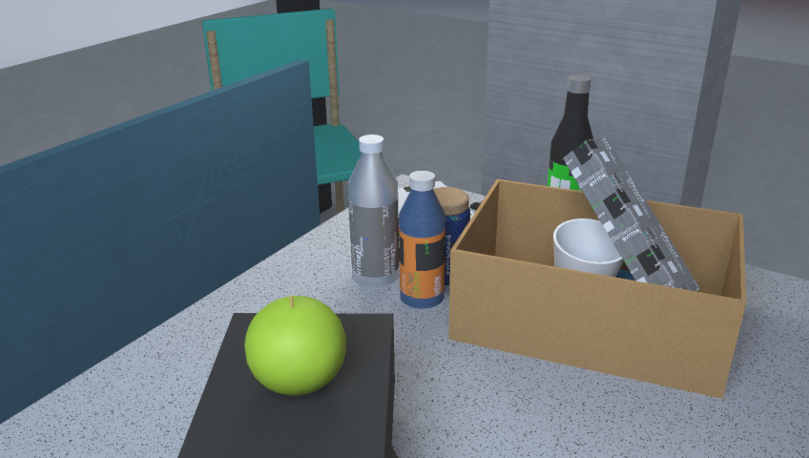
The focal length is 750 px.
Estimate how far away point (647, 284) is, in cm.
75.7
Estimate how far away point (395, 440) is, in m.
0.736
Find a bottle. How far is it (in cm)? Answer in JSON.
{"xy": [373, 217], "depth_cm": 93.2}
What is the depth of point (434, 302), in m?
0.937
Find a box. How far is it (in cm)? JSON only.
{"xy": [627, 216], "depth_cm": 81.3}
